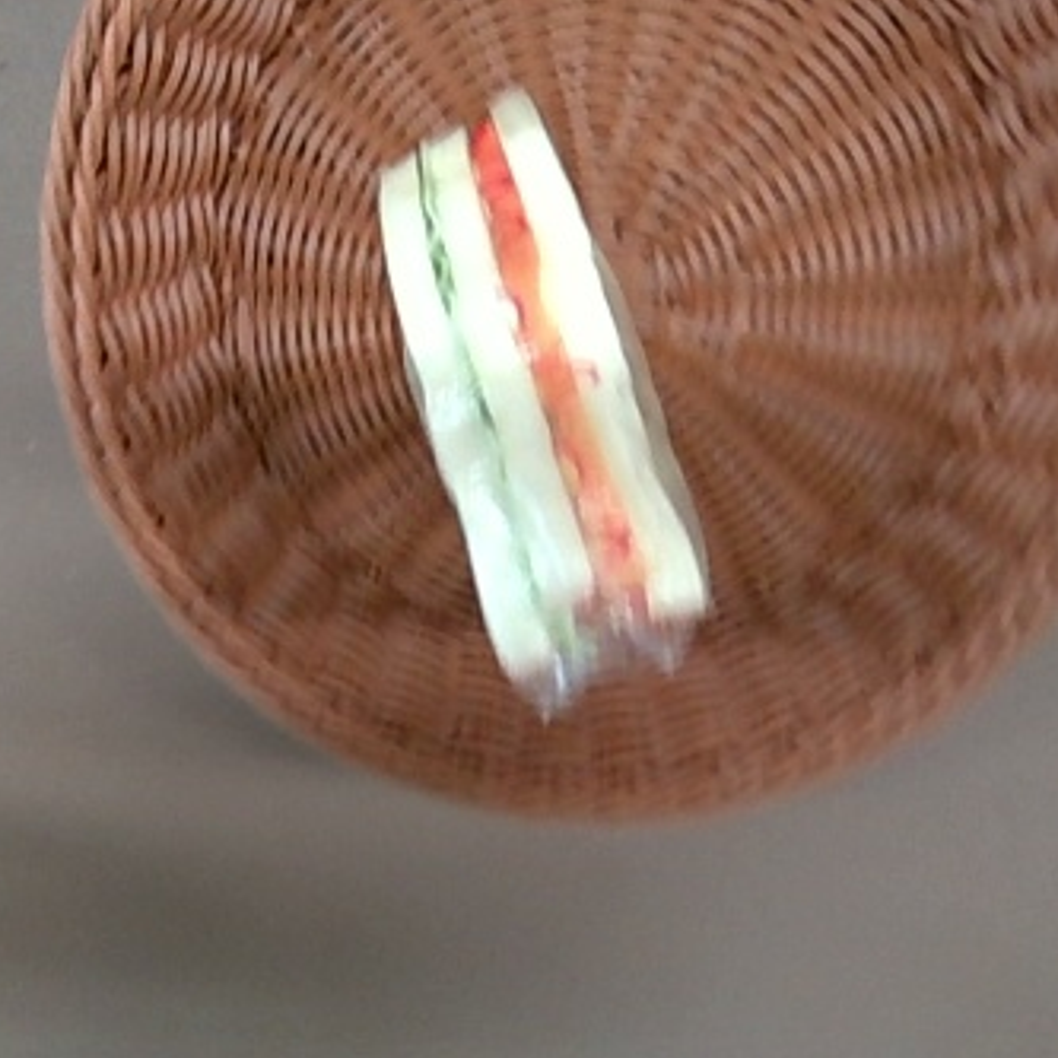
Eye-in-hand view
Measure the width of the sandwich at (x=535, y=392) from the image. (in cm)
5.2 centimetres
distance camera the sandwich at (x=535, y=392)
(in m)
0.289 metres
